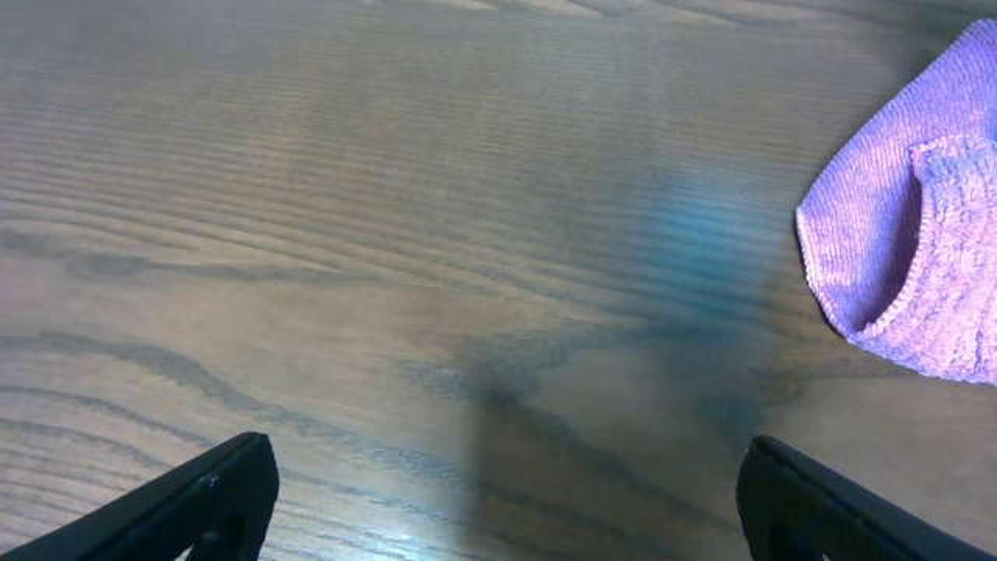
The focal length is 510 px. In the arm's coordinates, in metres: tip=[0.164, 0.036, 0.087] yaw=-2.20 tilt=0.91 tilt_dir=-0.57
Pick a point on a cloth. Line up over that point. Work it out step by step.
Cloth: at (898, 209)
Where the gripper would land: (520, 491)
Gap right in the picture ~ 0.163 m
Gap up in the picture ~ 0.110 m
Picture right, in the arm's axes = (cos(yaw), sin(yaw)) = (cos(-2.20), sin(-2.20)) = (-0.589, -0.808)
Picture up, in the arm's axes = (-sin(yaw), cos(yaw)) = (0.808, -0.589)
Move = gap right * picture right + gap up * picture up = 0.163 * (-0.589, -0.808) + 0.110 * (0.808, -0.589) = (-0.007, -0.196) m
Target = tip + move = (0.164, 0.036) + (-0.007, -0.196) = (0.157, -0.160) m
Length of the move = sqrt((-0.007)**2 + (-0.196)**2) = 0.196 m
Already lined up (within 0.02 m)? 0.196 >= 0.02, so no
